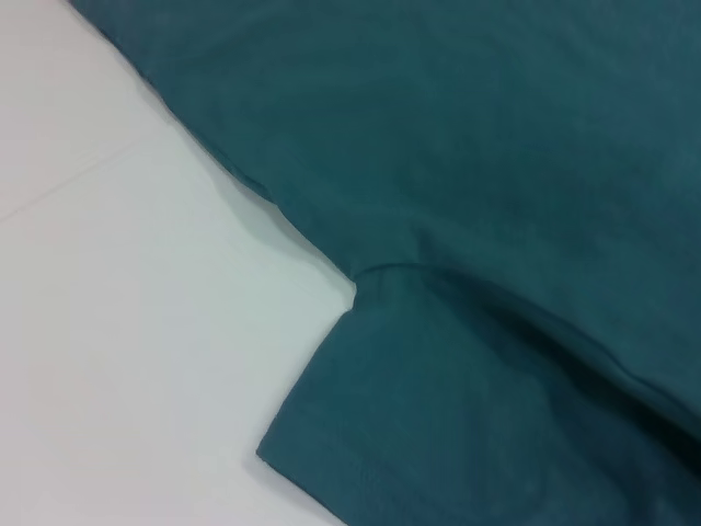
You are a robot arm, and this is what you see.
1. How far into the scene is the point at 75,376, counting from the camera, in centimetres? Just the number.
26.7
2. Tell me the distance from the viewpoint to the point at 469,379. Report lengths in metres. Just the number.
0.235
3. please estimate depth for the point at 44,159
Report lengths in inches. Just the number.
13.6
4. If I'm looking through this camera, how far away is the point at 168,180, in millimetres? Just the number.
321
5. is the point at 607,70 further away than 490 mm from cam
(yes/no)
No
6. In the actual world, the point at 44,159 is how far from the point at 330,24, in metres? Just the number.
0.164
